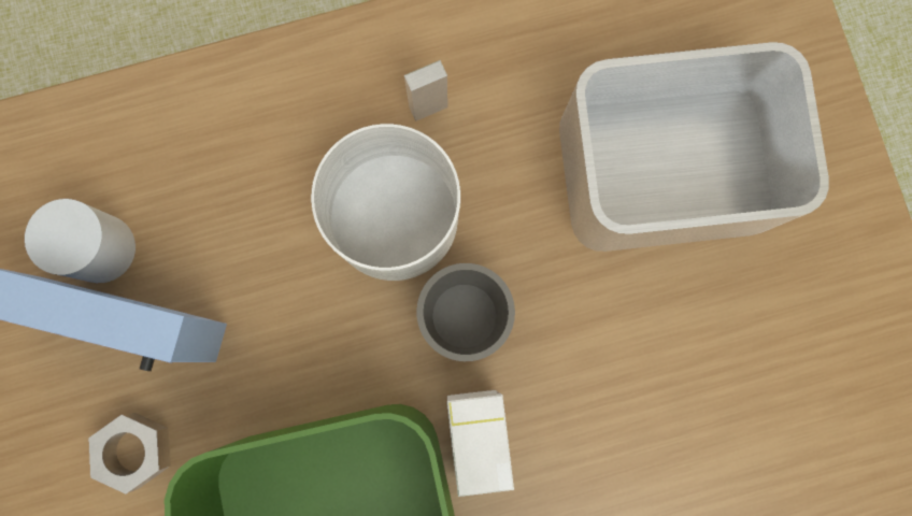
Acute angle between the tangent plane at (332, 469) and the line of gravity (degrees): 90 degrees
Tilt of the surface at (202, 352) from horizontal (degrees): 90 degrees
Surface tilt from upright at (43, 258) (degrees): 90 degrees
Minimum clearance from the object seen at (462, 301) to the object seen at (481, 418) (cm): 1.9cm
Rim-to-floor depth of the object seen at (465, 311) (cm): 4.3cm
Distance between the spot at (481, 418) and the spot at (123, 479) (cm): 21.1cm
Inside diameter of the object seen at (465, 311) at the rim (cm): 4.7cm
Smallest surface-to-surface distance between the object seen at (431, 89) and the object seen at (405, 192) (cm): 2.2cm
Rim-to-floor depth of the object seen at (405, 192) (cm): 6.1cm
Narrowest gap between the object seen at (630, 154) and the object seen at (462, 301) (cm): 5.7cm
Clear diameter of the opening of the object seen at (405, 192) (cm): 7.8cm
